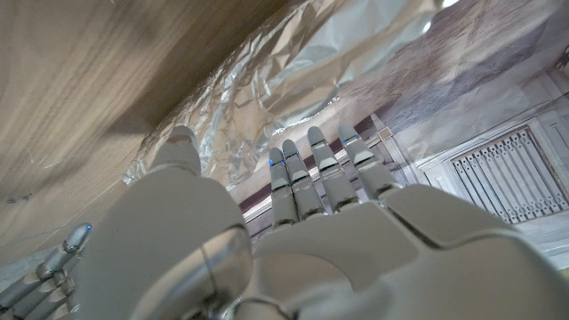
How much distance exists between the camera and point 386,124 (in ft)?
1.66

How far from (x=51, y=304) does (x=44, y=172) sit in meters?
0.15

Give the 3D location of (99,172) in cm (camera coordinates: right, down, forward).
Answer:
(-29.4, 1.0, 32.2)

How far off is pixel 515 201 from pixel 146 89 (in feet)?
2.35

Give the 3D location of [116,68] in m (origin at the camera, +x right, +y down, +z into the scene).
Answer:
(-0.137, -0.075, 0.167)

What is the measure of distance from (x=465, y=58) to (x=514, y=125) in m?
0.17

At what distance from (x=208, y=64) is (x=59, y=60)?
0.384ft

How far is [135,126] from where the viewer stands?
0.26 m

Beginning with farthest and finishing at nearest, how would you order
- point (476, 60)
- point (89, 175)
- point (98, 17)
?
point (476, 60), point (89, 175), point (98, 17)

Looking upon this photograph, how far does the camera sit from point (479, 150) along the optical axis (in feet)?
1.45

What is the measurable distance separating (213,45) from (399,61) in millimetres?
489

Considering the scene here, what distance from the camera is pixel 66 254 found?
0.21 m

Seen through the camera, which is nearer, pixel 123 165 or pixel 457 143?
pixel 123 165

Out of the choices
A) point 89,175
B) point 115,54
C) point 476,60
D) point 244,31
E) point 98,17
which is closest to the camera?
point 98,17

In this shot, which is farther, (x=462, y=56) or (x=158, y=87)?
(x=462, y=56)

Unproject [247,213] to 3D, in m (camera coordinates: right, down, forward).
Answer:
(-0.117, 0.160, 0.710)

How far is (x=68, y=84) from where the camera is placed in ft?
0.52

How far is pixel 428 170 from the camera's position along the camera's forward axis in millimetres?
481

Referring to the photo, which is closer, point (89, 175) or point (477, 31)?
point (89, 175)

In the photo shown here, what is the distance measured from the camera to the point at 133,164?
0.732 feet

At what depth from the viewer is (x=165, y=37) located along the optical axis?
164mm

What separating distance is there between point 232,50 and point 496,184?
1.985 ft

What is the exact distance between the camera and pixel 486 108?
43.1 cm
